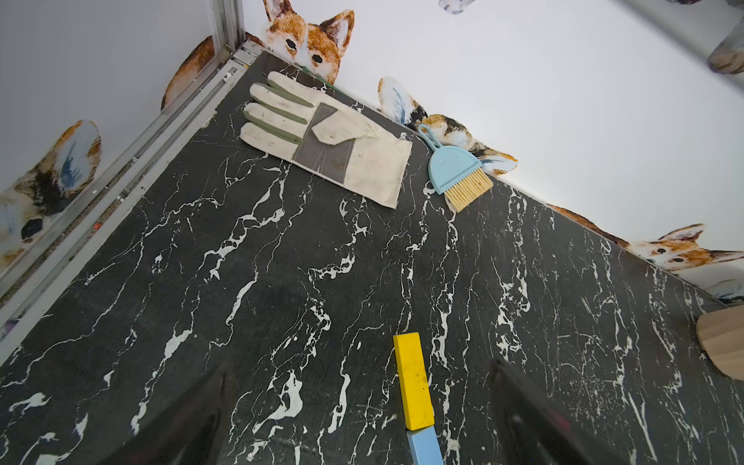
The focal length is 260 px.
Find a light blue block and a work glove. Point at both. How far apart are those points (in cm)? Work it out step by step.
Light blue block: at (422, 440), depth ≈ 27.5 cm
Work glove: at (300, 124), depth ≈ 38.7 cm
Offset in the image plane ≈ 38.6 cm
Depth offset = 38.7 - 27.5 = 11.2 cm
Straight-line distance = √(offset in the image plane² + depth offset²) = √(38.6² + 11.2²) = 40.2 cm
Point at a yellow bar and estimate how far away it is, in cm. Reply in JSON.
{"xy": [409, 355], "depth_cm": 30.4}
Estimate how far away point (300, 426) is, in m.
0.262
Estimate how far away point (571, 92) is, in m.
0.371
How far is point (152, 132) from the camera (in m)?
0.363
